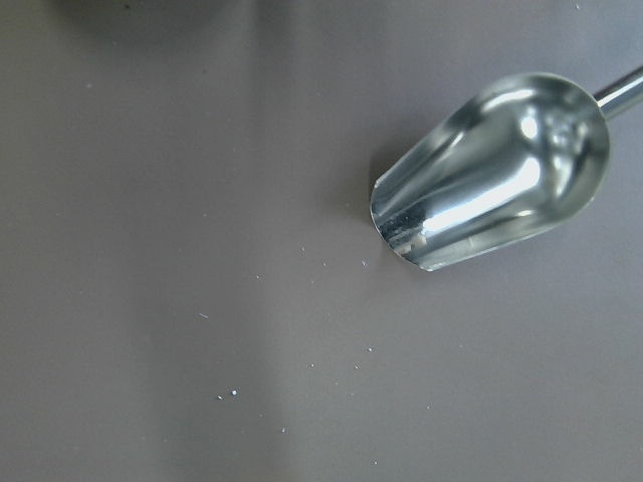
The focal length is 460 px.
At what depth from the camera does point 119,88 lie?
313 mm

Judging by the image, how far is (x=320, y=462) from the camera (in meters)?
0.342

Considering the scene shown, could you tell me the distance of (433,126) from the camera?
0.320 m

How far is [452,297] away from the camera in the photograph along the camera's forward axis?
33.2 centimetres

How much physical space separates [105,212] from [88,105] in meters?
0.073

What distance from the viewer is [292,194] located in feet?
1.058

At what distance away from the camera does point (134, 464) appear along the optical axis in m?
0.340

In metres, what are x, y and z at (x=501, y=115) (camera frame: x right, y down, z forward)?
(0.111, -0.077, 0.288)

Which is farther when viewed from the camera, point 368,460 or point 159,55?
point 368,460

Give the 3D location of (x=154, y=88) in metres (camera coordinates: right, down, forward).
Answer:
(-0.114, -0.102, 0.314)

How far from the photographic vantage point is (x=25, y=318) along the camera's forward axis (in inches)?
12.91

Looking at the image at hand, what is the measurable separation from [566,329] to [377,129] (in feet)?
0.652

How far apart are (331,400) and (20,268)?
0.238 meters

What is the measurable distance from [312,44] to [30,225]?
0.757ft

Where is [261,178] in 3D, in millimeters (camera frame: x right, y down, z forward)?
(-42, -42, 321)

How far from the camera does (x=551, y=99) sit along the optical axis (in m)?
0.284

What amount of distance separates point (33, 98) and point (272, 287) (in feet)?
0.677

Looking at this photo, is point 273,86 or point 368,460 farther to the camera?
point 368,460

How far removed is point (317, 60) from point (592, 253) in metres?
0.236

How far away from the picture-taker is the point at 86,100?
31.4 cm

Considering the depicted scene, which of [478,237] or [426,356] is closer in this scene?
[478,237]
